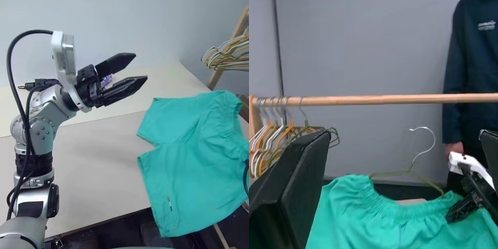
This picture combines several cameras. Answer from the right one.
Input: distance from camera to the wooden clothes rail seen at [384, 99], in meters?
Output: ~0.654 m
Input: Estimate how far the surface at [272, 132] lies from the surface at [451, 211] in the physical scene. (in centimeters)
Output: ~50.5 cm
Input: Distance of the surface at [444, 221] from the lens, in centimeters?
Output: ~39.5 cm
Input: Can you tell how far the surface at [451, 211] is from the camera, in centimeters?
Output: ~39.0 cm
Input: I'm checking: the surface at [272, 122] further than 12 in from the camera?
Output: yes
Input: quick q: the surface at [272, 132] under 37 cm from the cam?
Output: no
